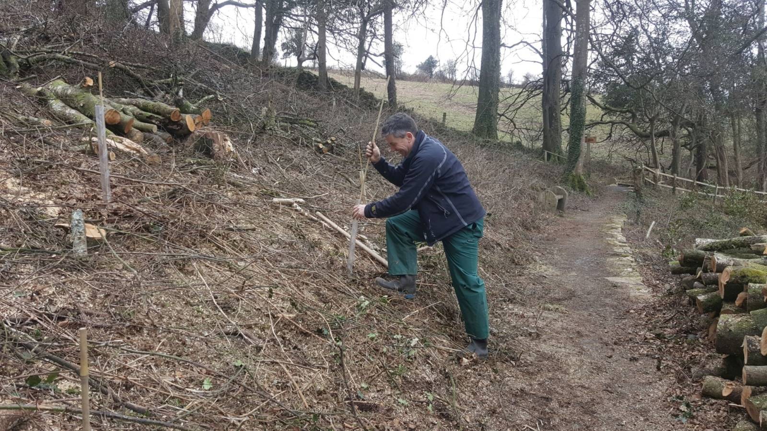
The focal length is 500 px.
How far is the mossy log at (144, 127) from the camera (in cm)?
650.4
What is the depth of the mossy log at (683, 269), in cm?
613.1
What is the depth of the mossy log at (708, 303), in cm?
488.3
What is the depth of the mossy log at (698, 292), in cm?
524.2
